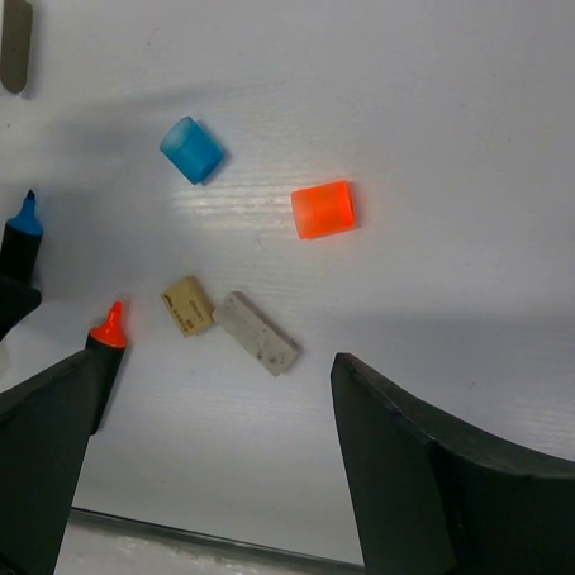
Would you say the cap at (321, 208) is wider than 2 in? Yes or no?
No.
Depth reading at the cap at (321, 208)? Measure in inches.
10.5
